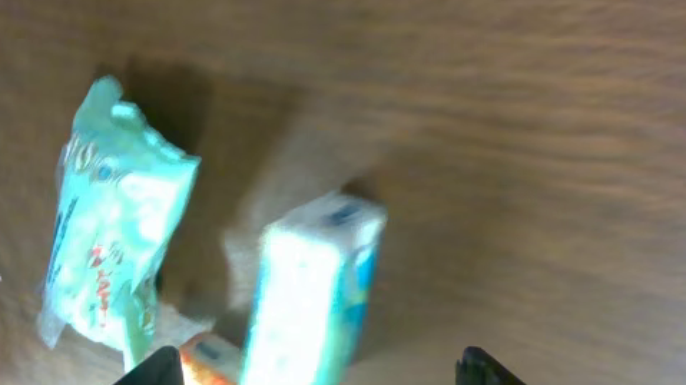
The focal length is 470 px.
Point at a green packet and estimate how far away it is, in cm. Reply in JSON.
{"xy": [126, 173], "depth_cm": 18.2}
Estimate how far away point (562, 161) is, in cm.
14.8
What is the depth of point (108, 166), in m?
0.185
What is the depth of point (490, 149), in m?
0.157
